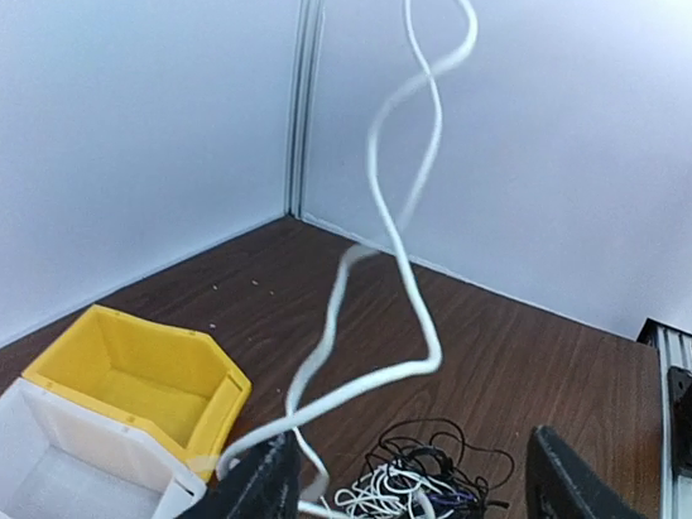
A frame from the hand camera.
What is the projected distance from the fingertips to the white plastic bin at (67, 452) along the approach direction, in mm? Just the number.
87
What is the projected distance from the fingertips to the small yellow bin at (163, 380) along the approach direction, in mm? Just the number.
206
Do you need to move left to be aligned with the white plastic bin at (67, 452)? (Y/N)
Y.
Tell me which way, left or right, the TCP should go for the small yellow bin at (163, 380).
left
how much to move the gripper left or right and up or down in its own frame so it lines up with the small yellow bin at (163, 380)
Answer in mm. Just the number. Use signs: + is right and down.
[-254, 207]
